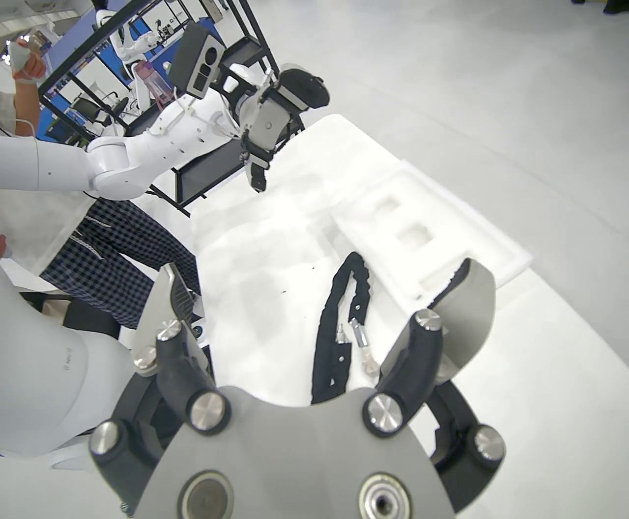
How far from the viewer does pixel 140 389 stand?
2.88 inches

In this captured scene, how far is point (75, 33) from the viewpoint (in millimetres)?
3468

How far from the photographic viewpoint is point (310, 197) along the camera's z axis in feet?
2.024

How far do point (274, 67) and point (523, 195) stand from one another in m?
1.232

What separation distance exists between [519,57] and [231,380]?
7.828 ft

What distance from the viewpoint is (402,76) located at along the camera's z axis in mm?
1722

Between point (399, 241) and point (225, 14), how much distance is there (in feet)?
18.330

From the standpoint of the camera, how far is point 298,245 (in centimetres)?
56.2

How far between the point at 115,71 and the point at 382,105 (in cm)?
424.8

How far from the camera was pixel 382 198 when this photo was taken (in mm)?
495

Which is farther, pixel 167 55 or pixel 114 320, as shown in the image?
pixel 167 55

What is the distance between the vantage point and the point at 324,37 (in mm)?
2555

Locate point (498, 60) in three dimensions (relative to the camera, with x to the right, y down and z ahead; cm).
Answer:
(131.4, -126.4, 143.7)

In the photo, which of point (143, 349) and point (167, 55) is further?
point (167, 55)

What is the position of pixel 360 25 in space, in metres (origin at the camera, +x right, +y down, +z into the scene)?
(0.600, -2.410, 2.413)

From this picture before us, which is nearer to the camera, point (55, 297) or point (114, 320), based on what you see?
point (114, 320)

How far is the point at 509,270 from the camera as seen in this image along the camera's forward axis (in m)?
0.337

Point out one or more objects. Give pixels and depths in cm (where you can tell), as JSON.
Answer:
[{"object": "foam tray", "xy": [422, 236], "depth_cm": 42.9}, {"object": "chain", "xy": [334, 314]}]
